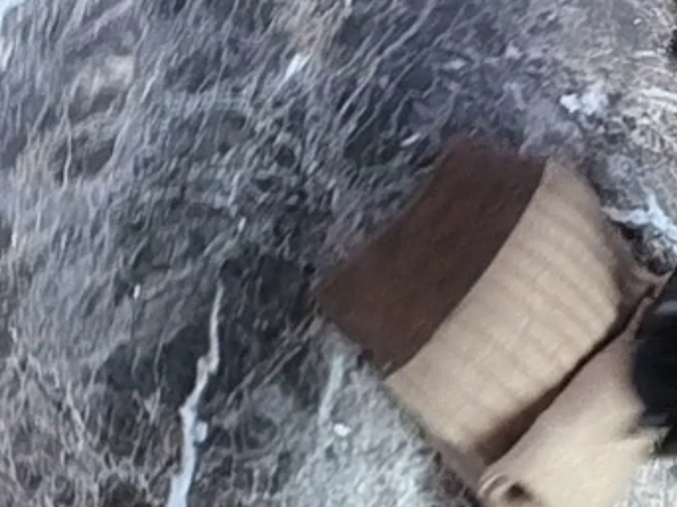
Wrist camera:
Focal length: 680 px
Quick one: depth of pixel (421, 444)?

17.1 cm

distance pixel (4, 85) and pixel (437, 488)

16.7 cm

Guess how far pixel (437, 488) is from the lens.

16.8 cm

Find the depth of pixel (322, 429).

16.8 cm

